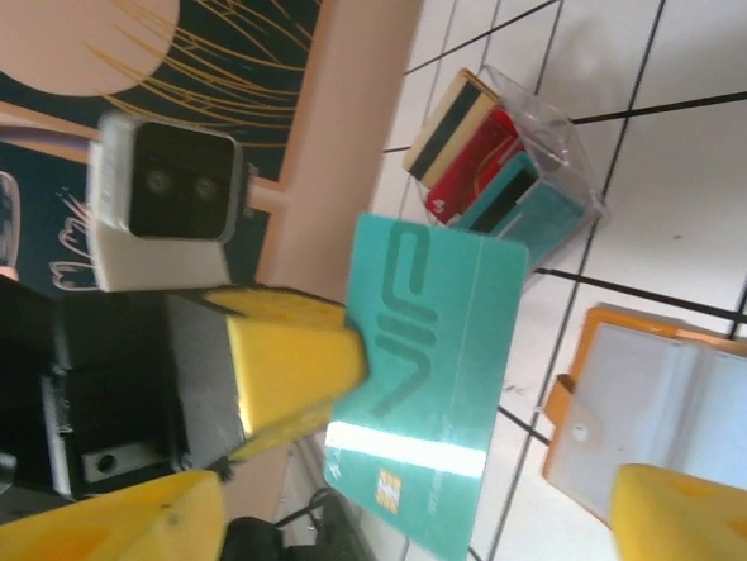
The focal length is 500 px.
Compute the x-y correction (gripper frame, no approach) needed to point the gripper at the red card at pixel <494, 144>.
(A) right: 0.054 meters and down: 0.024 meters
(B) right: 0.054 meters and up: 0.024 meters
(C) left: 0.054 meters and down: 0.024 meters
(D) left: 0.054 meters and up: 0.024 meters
B
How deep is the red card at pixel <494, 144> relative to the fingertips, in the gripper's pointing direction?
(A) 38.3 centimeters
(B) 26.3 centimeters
B
